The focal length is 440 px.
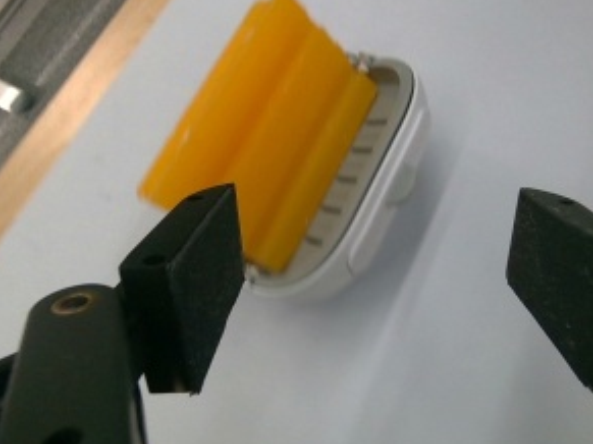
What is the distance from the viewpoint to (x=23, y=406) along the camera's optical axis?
5.7cm

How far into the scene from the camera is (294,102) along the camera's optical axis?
8.11 inches

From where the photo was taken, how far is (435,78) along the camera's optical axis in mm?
263

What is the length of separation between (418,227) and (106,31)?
0.316m

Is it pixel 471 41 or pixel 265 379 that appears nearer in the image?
pixel 265 379

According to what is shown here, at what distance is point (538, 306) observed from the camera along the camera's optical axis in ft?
0.304

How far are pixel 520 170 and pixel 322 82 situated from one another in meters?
0.117

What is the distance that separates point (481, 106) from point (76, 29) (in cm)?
156.3

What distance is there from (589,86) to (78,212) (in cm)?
32.2

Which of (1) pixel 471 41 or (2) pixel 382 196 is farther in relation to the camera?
(1) pixel 471 41

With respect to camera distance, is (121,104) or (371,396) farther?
(121,104)

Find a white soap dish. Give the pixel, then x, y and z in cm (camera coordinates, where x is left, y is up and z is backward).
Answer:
(378, 210), at (-3.9, 0.5, -20.7)

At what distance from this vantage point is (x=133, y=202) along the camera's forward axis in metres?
0.293

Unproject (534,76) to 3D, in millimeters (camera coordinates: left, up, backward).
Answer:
(-139, 85, -245)

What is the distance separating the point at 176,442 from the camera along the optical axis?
0.773 ft

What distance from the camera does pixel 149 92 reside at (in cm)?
32.1

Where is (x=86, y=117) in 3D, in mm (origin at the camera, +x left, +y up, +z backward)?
(146, 73, -328)

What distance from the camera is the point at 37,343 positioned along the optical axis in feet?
0.223
